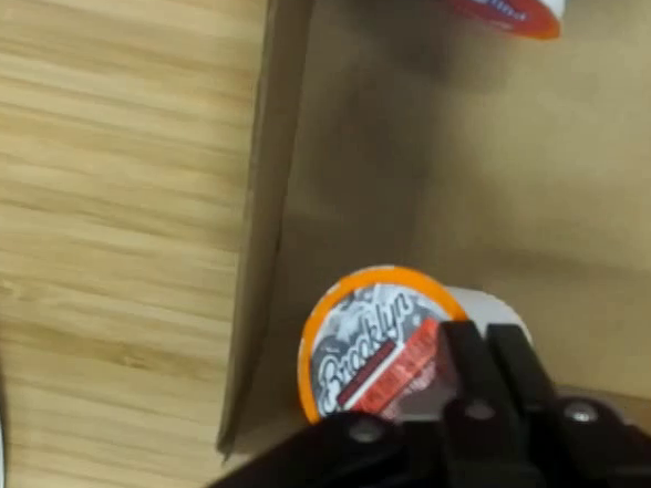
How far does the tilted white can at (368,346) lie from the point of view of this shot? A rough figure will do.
The camera is 18 cm from the tilted white can at (368,346).
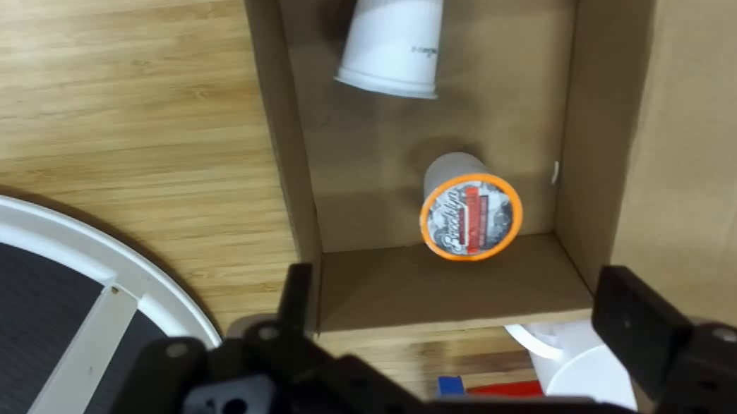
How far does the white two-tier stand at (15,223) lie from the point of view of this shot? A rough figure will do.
The camera is 28 cm from the white two-tier stand at (15,223).
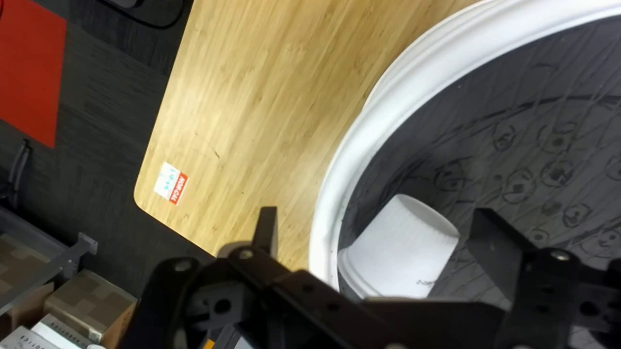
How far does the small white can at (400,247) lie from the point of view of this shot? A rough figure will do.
The camera is 16 cm from the small white can at (400,247).
